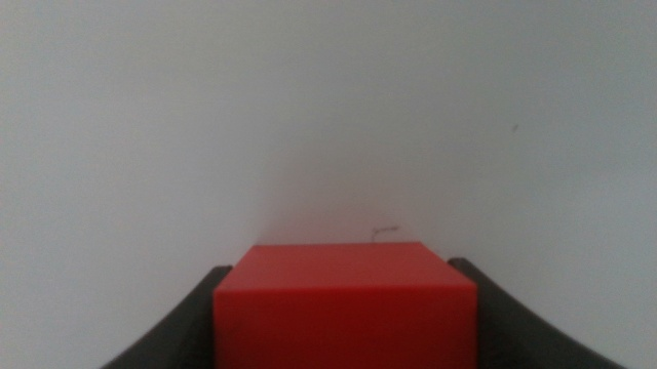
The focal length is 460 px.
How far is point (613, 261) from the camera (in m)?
0.15
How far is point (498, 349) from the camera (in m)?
0.09
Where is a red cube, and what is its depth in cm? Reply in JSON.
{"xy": [361, 305], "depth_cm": 9.6}
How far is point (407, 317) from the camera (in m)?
0.10
